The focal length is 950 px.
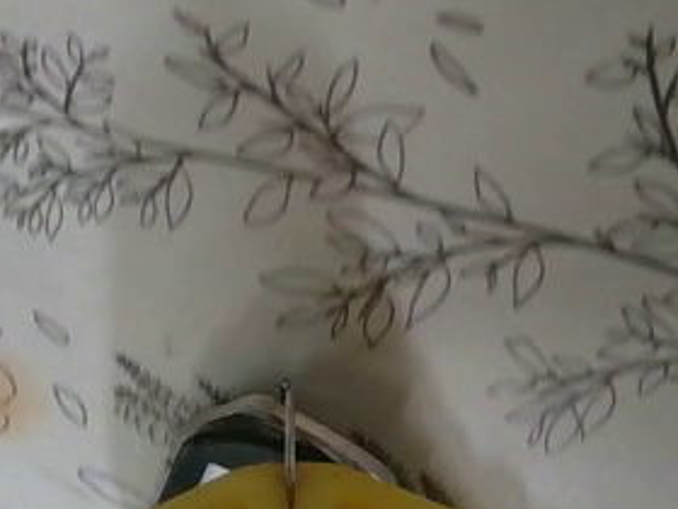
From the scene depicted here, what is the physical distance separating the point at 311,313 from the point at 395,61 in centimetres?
3.1

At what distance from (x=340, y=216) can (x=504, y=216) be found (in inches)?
0.63

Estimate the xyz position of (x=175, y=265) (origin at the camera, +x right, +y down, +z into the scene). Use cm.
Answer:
(-1.8, 0.1, 10.3)

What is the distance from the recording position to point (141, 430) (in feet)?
0.389

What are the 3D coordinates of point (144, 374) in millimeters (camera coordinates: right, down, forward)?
(-23, 14, 113)

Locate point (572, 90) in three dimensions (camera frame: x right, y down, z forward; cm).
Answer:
(2.0, -1.4, 8.3)

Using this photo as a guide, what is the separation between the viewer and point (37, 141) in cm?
9.8

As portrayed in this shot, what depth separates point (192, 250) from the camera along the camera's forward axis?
0.101 metres

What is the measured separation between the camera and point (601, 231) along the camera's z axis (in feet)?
0.296

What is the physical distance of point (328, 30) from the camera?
0.276 feet

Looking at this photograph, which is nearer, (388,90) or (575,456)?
(388,90)

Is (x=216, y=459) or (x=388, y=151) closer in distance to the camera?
(x=388, y=151)

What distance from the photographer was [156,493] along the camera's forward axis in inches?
4.91

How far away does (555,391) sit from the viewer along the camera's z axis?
0.102 meters

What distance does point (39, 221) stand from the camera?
0.339 feet

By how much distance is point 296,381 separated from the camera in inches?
4.28

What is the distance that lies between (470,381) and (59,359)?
0.161ft

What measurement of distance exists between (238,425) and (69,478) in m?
0.030

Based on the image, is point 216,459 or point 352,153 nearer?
point 352,153

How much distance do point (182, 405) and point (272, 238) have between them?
0.028 meters

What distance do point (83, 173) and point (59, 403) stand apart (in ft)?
0.115
